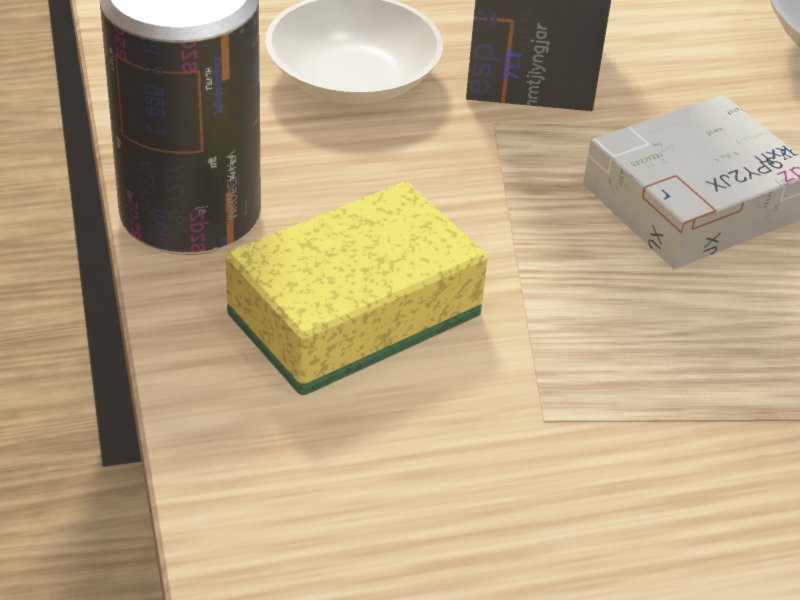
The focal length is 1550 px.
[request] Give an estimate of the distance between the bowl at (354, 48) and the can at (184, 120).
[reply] 201mm
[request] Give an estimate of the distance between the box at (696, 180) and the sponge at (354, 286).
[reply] 181mm
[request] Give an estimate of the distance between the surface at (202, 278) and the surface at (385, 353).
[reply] 95mm
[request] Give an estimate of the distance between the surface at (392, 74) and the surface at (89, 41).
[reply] 164mm
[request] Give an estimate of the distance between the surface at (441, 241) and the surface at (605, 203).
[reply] 115mm
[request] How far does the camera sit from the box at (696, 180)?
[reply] 720mm
